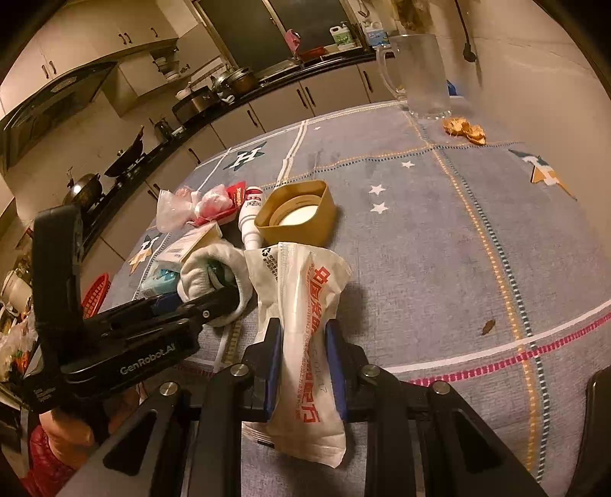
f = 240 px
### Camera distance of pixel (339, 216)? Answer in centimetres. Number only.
21.1

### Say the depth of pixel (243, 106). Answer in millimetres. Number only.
1262

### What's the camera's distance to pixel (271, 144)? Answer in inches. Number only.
16.9

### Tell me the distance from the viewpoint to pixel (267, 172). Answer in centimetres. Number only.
33.9

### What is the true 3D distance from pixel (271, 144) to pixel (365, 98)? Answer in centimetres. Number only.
109.4

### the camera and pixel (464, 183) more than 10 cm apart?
Yep.

